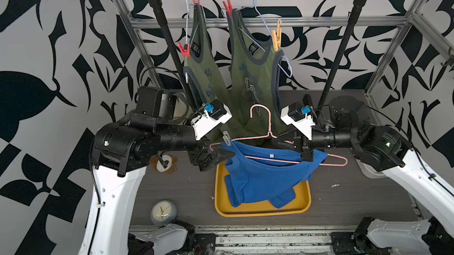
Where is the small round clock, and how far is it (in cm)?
(163, 212), 78.9 cm
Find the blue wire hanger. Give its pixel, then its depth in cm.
(285, 64), 116.2 cm
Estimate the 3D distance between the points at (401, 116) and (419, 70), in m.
0.222
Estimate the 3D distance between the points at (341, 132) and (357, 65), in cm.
81.4
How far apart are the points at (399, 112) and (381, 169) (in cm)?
71.8
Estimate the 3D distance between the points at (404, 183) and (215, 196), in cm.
59.7
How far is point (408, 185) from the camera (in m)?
0.426
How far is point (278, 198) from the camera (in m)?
0.837
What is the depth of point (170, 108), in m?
0.427
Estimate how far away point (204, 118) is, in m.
0.446
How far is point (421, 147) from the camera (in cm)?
88.1
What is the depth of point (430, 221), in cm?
49.9
